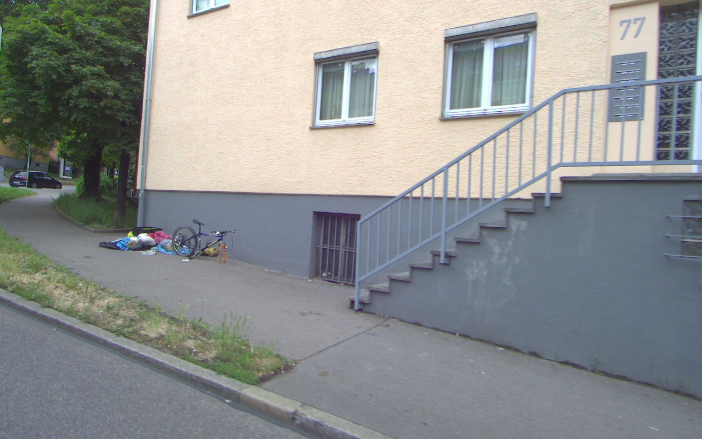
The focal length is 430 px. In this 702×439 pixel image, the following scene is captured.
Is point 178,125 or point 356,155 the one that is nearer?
point 356,155

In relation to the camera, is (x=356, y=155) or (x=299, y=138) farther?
(x=299, y=138)

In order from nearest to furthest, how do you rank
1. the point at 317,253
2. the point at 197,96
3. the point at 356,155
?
the point at 356,155
the point at 317,253
the point at 197,96

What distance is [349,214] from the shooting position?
24.9 feet

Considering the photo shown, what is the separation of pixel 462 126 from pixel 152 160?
7457 millimetres

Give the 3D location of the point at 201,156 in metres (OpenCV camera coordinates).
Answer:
(-3.35, -1.35, 9.40)

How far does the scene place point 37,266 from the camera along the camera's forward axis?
20.1ft

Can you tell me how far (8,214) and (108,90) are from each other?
6.54 m

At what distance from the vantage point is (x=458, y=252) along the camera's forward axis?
5.38 metres

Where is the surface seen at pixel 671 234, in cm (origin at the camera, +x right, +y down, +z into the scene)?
(317, 15, 441)

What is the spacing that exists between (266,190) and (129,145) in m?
5.26

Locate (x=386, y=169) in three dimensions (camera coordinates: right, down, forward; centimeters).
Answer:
(59, -81, 725)

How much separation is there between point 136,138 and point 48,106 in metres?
2.11

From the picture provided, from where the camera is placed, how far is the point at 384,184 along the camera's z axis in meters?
7.28

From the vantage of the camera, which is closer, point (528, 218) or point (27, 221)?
point (528, 218)

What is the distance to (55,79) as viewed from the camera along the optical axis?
31.9 ft

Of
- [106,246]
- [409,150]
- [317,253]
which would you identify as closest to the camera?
[409,150]

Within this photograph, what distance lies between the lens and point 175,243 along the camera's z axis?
29.3 ft

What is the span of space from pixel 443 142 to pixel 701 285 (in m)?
3.63

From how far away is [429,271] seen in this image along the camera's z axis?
5.53 metres

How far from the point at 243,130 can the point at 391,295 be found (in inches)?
196

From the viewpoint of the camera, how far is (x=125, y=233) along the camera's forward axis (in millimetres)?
11428

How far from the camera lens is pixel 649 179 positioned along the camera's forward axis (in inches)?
213
